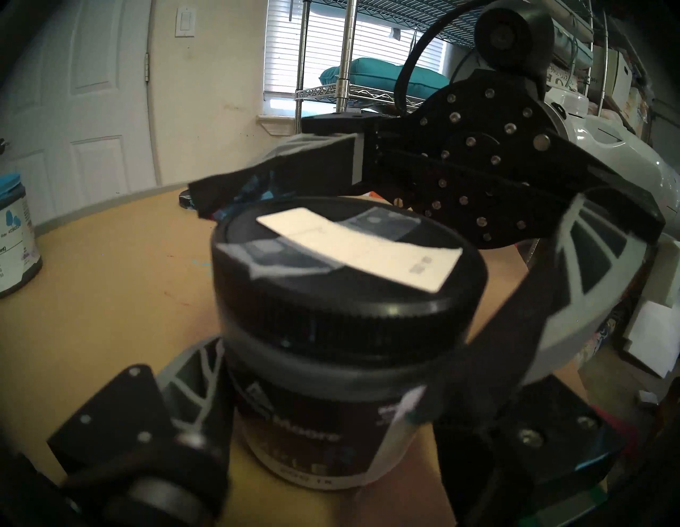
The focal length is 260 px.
How far away from the viewer does the spot at pixel 226,121 sit? Reply in plain English.
From the look of it, the spot at pixel 226,121 is 909 mm from the camera.
Now find how far the spot at pixel 255,439 is from the spot at pixel 157,234. Reply in plain English.
The spot at pixel 255,439 lies at a distance from the spot at pixel 157,234 of about 224 mm.
How far away does the spot at pixel 255,439 sit from the point where this was shot? Reply in plain English.
The scene depth at the spot at pixel 255,439 is 74 mm.
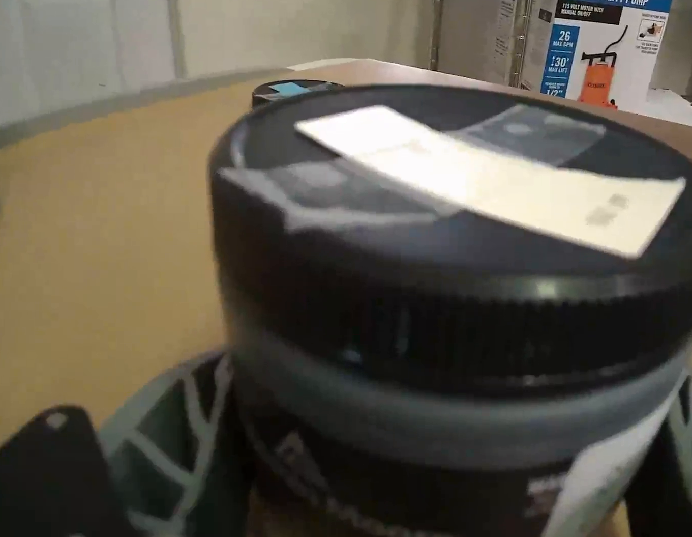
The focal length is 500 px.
How far away from the viewer does the pump box located at 610,27 sit? Reply in plain English.
From the look of it, the pump box located at 610,27 is 630 mm from the camera.
Now find how far the pump box located at 610,27 is from the jar located at 459,340. Reply in plain English.
The pump box located at 610,27 lies at a distance from the jar located at 459,340 of about 781 mm.
How far away does the spot at pixel 109,386 sit from the point where this was shot? Reply in plain English.
The scene depth at the spot at pixel 109,386 is 137 mm.
